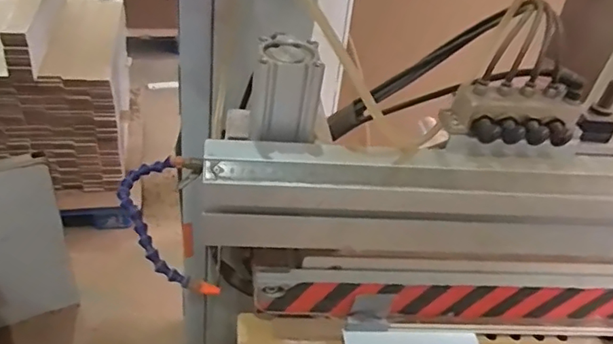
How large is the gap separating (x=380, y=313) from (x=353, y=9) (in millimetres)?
1353

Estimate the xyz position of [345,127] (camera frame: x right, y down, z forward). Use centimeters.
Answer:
(5.1, -5.9, 71.5)

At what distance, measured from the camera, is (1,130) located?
5.500 ft

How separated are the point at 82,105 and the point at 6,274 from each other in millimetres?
972

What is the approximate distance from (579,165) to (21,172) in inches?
30.94

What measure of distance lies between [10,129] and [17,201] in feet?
3.35

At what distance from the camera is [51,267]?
953mm

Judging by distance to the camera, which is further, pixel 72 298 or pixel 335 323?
pixel 72 298

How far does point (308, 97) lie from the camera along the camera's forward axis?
51.3 cm

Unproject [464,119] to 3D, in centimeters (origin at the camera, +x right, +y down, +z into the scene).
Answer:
(15.7, -5.2, 54.3)

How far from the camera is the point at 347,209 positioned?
52.8 centimetres

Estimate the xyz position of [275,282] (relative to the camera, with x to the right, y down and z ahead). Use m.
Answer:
(-0.036, 0.127, 0.583)

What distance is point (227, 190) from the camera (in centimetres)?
49.7

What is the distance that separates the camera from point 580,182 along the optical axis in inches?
21.63

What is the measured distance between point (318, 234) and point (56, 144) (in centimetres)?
151.3

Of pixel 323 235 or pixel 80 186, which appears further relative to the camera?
pixel 80 186

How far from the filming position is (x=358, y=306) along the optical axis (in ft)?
2.03

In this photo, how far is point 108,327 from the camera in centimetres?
159.5

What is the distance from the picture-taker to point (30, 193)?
0.84 meters

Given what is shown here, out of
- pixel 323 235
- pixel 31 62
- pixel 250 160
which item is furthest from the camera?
pixel 31 62

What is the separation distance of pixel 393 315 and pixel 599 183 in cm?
26.0

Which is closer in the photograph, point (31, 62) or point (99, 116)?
point (31, 62)

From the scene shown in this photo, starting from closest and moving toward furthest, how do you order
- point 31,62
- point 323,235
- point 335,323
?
point 323,235, point 335,323, point 31,62
